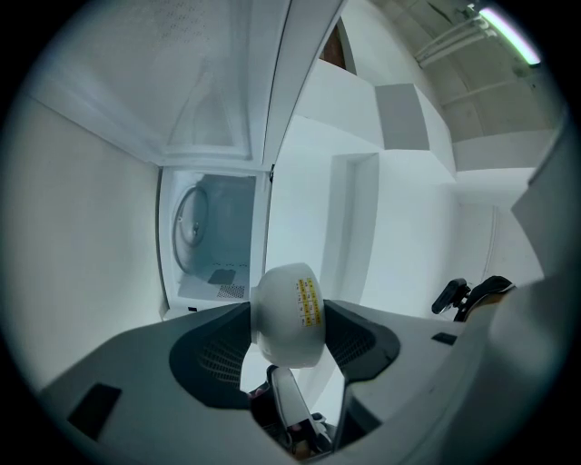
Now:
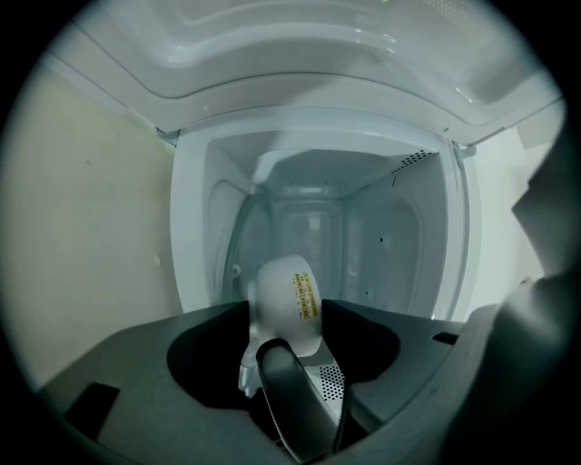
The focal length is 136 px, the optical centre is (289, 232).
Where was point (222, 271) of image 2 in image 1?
[175, 215]
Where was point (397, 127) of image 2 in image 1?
[231, 170]
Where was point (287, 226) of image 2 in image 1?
[220, 207]
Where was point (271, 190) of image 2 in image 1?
[209, 184]
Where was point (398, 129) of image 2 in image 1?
[232, 170]
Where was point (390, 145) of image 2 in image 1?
[235, 175]
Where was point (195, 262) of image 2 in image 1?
[167, 210]
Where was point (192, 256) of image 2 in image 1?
[166, 208]
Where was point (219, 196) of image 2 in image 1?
[177, 189]
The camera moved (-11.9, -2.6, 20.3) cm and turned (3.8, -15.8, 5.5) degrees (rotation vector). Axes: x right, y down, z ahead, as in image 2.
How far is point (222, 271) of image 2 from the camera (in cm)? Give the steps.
Match in image 1: (175, 215)
Lens distortion: too large to triangulate
Depth by eye ≈ 9.2 cm
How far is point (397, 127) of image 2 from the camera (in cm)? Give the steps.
Match in image 1: (231, 170)
Lens distortion: too large to triangulate
Depth by eye ≈ 6.1 cm
